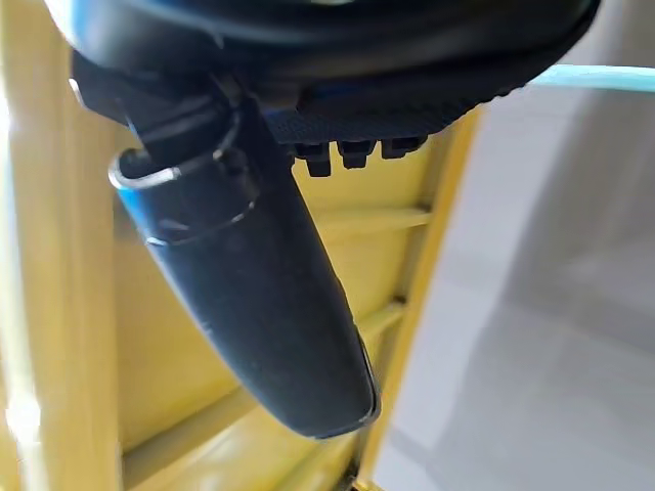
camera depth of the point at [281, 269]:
6.0 cm.
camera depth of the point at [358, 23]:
4.2 cm.
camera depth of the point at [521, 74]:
5.1 cm.
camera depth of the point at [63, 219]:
12.2 cm.
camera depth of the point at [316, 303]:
6.6 cm.
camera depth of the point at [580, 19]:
4.5 cm.
